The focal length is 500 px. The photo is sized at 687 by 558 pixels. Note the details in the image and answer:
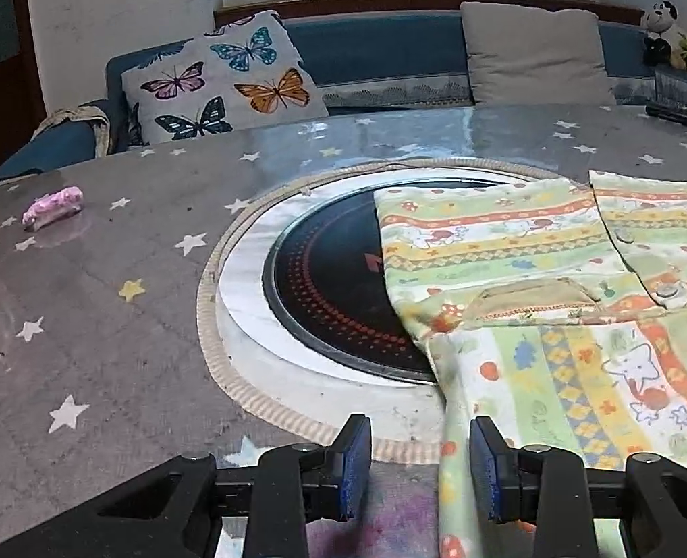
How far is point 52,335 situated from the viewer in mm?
269

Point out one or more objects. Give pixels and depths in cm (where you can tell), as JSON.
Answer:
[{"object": "small patterned garment", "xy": [621, 304]}, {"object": "round black cooktop", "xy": [331, 277], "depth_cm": 29.6}]

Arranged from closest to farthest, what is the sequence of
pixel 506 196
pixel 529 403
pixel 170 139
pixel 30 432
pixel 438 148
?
1. pixel 529 403
2. pixel 30 432
3. pixel 506 196
4. pixel 438 148
5. pixel 170 139

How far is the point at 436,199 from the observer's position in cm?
36.3

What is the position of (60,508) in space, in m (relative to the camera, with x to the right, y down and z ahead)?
(-0.122, 0.091, 0.168)

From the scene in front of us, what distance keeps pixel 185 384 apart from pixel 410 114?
17.77 inches

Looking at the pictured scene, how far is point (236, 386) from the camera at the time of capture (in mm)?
221

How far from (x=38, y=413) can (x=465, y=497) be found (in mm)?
208

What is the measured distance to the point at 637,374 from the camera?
171 millimetres

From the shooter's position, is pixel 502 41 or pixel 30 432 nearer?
pixel 30 432

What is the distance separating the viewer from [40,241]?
1.259 feet

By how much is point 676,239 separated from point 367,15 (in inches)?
68.06

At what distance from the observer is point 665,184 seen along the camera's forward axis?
1.181 ft

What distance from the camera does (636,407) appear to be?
0.158m

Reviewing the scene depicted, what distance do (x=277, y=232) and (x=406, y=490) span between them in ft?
0.725

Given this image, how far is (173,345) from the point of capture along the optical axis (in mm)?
251

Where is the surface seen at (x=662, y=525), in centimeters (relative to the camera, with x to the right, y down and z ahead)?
(4.8, 3.8, 5.8)

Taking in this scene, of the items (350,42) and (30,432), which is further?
(350,42)
